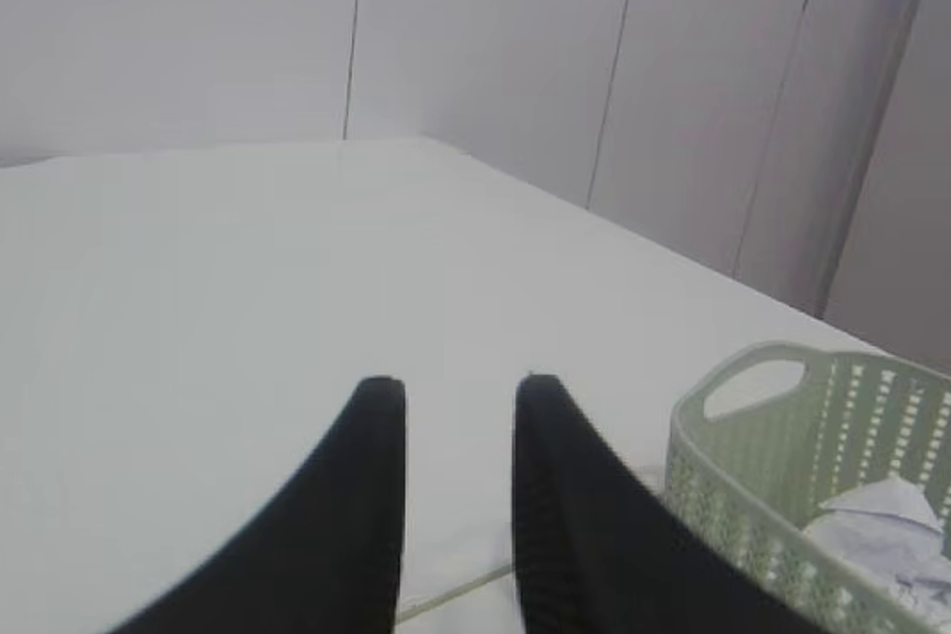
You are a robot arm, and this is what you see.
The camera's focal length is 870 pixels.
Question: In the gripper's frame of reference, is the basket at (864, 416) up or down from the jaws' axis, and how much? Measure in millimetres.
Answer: Down 142 millimetres

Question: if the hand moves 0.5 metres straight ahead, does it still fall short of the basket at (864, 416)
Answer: Nope

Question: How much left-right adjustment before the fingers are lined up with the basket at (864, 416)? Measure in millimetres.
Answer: Right 173 millimetres

